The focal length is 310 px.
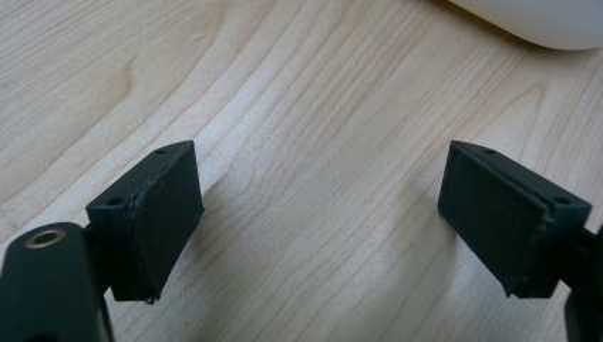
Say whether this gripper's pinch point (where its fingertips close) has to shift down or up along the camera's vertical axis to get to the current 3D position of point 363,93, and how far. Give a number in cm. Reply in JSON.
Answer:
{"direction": "up", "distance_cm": 3.4}

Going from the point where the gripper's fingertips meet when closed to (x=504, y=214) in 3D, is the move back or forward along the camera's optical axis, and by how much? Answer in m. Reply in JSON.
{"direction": "back", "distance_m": 0.027}

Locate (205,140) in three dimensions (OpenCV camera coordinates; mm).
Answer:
(-44, -14, 140)

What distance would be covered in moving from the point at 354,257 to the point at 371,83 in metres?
0.085

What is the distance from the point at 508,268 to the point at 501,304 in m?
0.057

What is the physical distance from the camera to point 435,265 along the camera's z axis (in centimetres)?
12.7

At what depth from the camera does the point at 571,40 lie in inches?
5.93

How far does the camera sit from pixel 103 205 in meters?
0.066

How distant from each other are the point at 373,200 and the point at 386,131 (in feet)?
0.112

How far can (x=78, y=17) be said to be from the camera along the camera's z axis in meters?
0.158

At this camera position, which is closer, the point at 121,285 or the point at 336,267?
the point at 121,285

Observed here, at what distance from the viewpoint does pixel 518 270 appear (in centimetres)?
7.7

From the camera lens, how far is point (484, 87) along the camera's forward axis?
15.7cm

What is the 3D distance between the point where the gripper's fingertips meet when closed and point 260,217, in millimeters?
39

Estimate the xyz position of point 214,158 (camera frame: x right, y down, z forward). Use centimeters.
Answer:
(-3.9, -0.5, 13.8)

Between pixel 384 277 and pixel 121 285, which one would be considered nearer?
pixel 121 285

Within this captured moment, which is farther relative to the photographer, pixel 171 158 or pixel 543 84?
pixel 543 84

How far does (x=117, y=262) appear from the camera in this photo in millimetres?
71

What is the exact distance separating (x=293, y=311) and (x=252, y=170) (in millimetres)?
60

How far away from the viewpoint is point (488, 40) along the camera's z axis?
6.59 inches

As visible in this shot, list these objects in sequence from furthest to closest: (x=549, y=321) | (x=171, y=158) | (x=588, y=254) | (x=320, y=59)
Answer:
1. (x=320, y=59)
2. (x=549, y=321)
3. (x=171, y=158)
4. (x=588, y=254)

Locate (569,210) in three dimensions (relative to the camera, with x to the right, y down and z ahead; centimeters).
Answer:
(5.9, 0.9, 6.7)

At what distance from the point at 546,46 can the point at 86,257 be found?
0.684 ft

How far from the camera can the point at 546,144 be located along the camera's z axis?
14.7cm

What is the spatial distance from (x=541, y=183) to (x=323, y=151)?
8.2cm

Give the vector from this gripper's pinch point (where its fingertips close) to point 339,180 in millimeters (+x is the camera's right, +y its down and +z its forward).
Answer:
(12, 9, 29)

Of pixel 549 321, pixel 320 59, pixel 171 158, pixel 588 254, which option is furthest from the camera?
pixel 320 59
